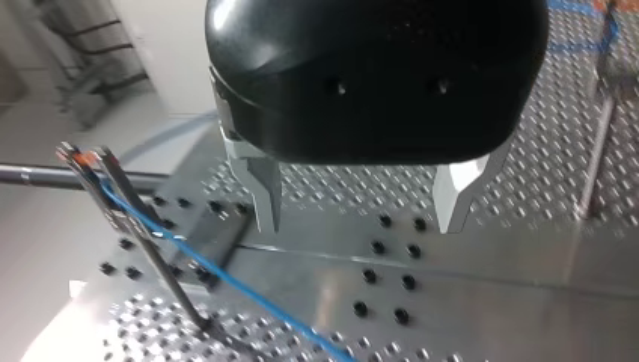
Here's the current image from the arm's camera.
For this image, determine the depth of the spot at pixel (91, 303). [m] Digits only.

0.397

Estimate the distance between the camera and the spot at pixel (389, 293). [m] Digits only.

0.347

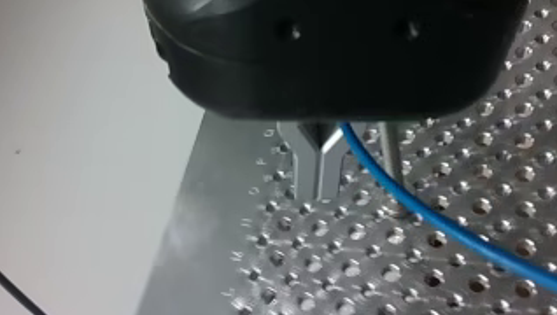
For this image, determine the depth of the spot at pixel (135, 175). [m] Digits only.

0.346

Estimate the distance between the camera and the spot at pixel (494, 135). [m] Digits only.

0.290

